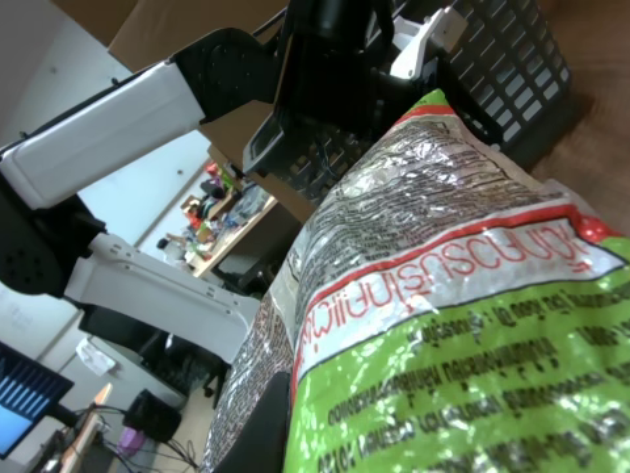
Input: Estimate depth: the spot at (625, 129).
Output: Roughly 0.49 m from the viewpoint.
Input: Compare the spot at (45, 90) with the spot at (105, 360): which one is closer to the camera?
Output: The spot at (45, 90) is closer to the camera.
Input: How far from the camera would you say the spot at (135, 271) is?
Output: Approximately 0.40 m.
